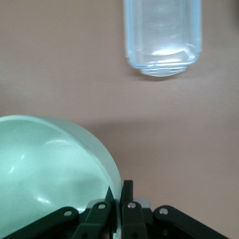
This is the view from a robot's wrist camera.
Is the distance from the camera to the green bowl located at [28, 170] smaller than the distance from the camera to the spot at pixel [128, 113]? (yes/no) yes
Is the distance from the camera to the spot at pixel [132, 54] smaller than the distance from the camera to the spot at pixel [59, 47]? (yes/no) yes
Is the distance from the camera to the spot at pixel [220, 95] smaller than the distance from the camera to the spot at pixel [125, 175]? (yes/no) yes
Depth of the spot at pixel [57, 64] from the viewer? 46.6 cm
How far away does the spot at pixel [209, 202] sit from the point where this was shot? 42.7 cm
I'd like to know the distance between the green bowl located at [28, 170] and the spot at pixel [128, 113]. 28.4 cm
